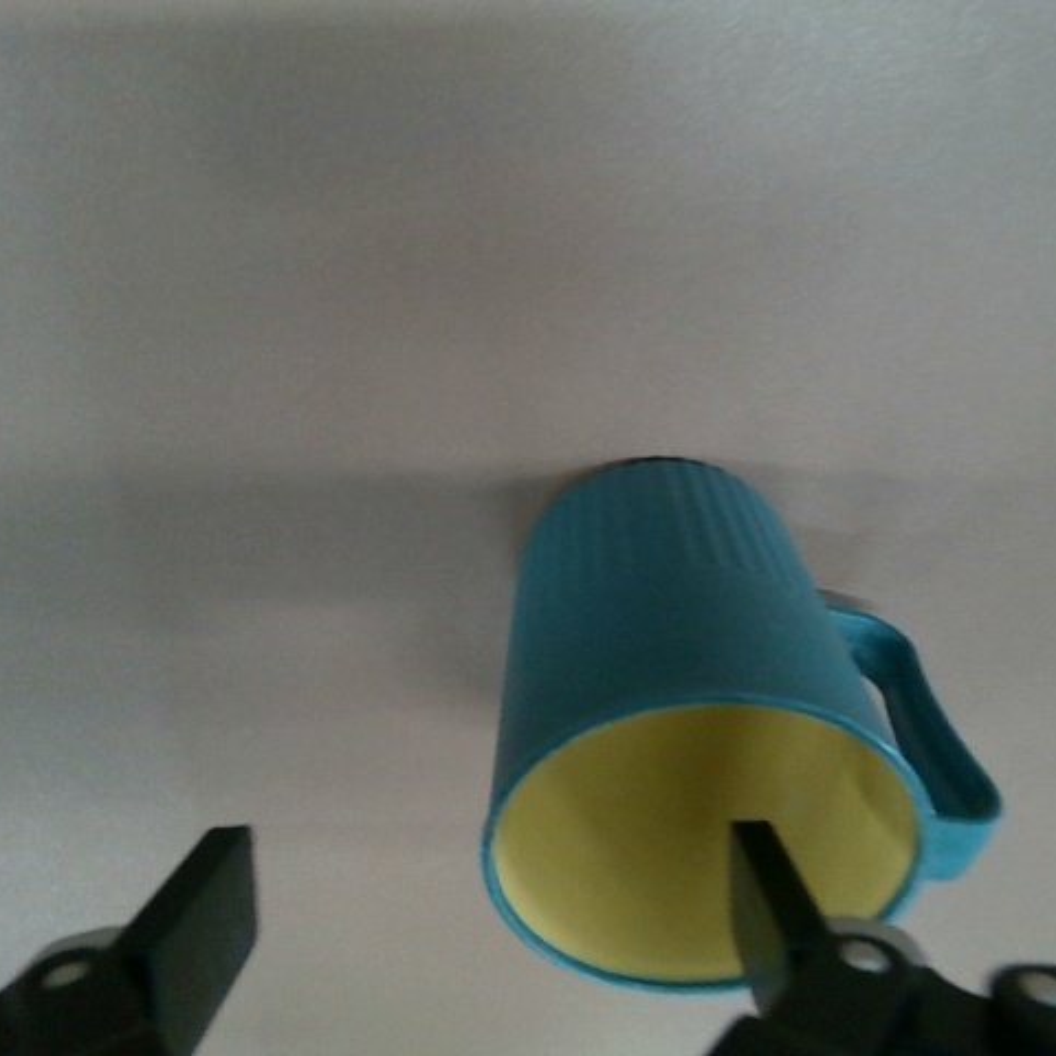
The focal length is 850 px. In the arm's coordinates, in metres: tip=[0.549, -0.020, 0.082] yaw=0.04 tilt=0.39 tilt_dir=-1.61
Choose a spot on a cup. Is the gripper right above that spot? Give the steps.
Cup: pixel (705, 727)
Spot straight below the gripper: (492, 841)
Offset right in the image ~ 0.050 m
Offset up in the image ~ -0.021 m (as if seen from straight overhead; perspective puts the point's pixel above the landing spot)
Image right, in the arm's axes = (cos(yaw), sin(yaw)) = (cos(0.04), sin(0.04)) = (0.999, 0.040)
Image up, in the arm's axes = (-sin(yaw), cos(yaw)) = (-0.040, 0.999)
Move = offset right * image right + offset up * image up = 0.050 * (0.999, 0.040) + (-0.021) * (-0.040, 0.999) = (0.051, -0.019) m
New position = tip + move = (0.549, -0.020) + (0.051, -0.019) = (0.600, -0.039) m
Distance to move = sqrt(0.051**2 + (-0.019)**2) = 0.054 m
Lined up (within 0.02 m)? 0.054 >= 0.02, so no
